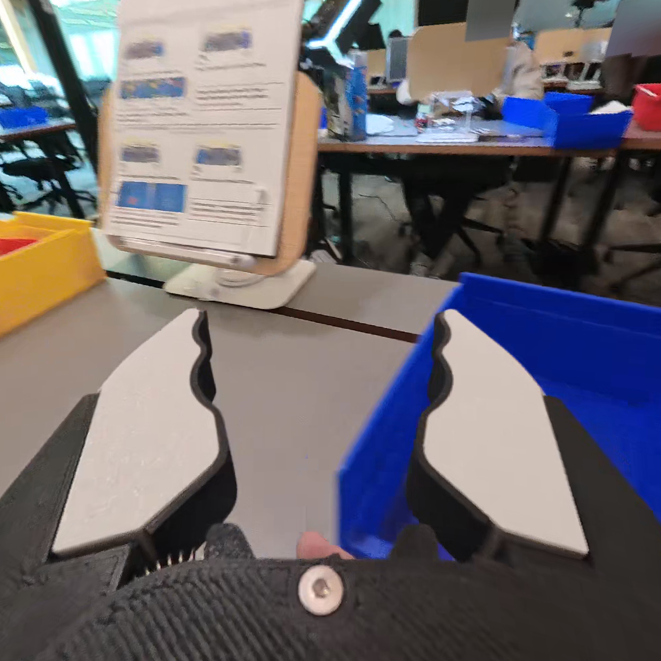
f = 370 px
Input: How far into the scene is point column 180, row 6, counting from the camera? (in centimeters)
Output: 46.6
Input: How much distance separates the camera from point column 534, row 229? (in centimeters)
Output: 258.9
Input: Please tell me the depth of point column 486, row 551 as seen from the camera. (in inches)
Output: 2.5
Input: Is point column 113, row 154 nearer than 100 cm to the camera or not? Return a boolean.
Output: true
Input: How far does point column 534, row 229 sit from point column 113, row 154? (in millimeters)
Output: 2711
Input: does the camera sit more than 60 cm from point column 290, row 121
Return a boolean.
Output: false
